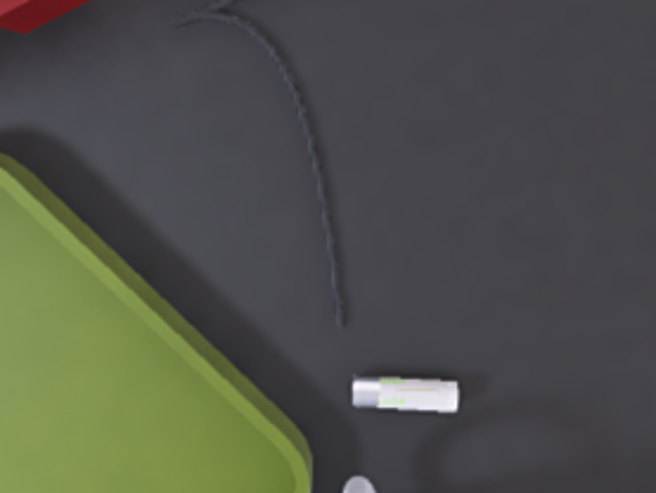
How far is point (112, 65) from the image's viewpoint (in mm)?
354

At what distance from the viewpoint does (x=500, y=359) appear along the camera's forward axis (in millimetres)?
365

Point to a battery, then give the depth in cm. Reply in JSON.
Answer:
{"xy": [403, 394], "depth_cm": 35.6}

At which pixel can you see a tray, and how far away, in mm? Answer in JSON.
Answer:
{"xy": [17, 397], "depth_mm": 379}

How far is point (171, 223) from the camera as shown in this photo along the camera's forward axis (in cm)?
36.4

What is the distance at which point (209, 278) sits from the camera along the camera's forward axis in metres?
0.367

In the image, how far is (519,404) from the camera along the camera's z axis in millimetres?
368
